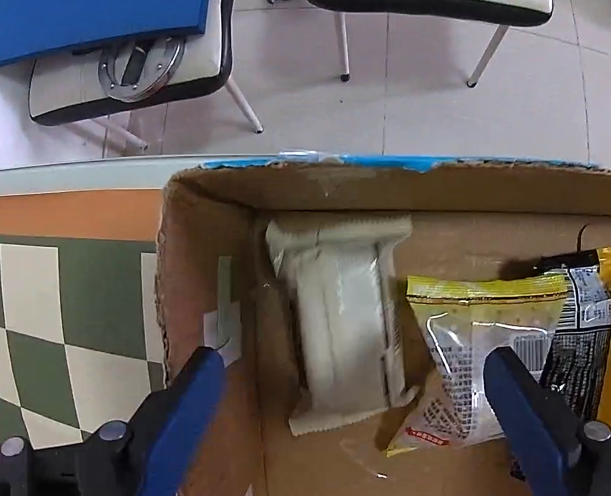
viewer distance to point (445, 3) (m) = 0.498
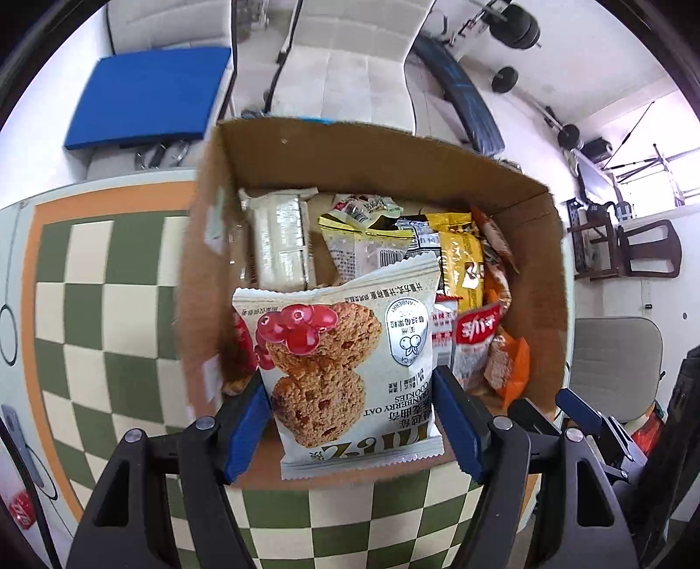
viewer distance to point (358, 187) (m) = 0.252
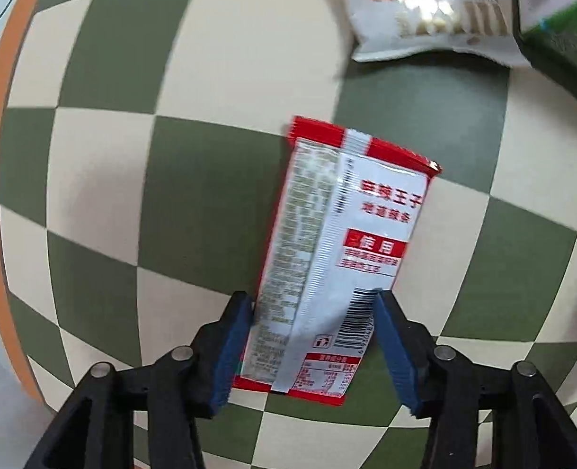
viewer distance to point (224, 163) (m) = 0.117
